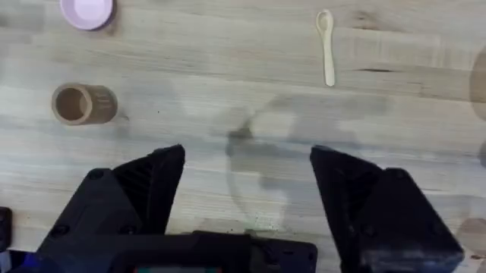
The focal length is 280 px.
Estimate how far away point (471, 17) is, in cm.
40.5
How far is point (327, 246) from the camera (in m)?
0.44
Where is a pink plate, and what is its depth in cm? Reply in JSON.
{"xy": [86, 14], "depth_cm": 41.7}
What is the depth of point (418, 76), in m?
0.41
